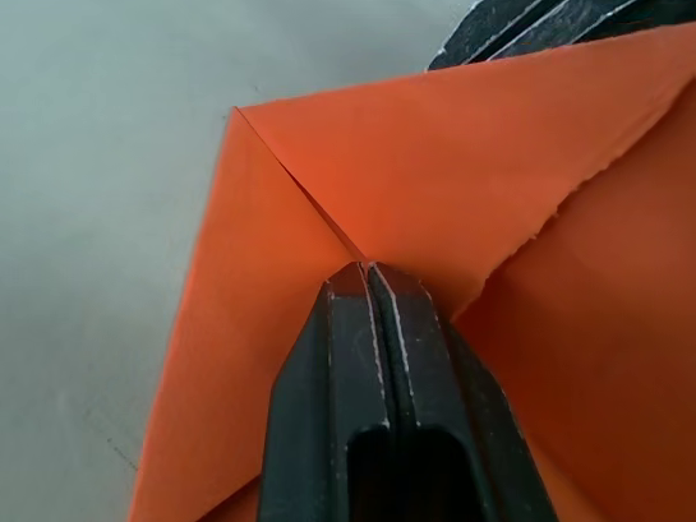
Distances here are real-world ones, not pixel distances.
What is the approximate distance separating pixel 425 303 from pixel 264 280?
0.04 meters

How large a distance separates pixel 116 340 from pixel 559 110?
8.7cm

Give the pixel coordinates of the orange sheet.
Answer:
(429, 172)

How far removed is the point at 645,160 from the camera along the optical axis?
71 mm

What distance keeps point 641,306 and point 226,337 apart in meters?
0.07

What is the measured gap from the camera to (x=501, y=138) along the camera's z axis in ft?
0.27

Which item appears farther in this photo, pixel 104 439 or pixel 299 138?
pixel 299 138

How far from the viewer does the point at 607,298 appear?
7.7 centimetres

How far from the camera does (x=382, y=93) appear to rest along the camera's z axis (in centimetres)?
9.6

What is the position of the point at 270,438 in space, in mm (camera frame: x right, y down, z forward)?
(-9, 21, 59)

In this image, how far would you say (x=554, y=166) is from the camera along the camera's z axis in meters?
0.08

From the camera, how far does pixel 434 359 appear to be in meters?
0.07

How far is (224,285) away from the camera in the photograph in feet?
0.31

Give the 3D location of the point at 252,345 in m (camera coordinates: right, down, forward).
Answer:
(-0.017, 0.015, 0.089)

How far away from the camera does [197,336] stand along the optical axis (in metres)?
0.09

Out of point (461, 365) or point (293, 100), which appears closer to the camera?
point (461, 365)
